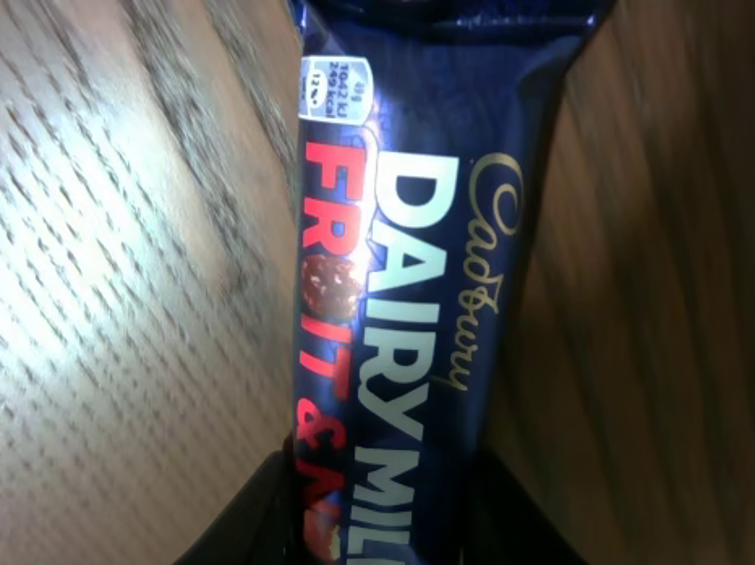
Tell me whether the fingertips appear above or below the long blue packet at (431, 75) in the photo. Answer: below
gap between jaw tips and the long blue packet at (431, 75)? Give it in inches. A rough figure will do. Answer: 3 in
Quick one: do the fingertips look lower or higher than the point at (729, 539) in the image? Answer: higher
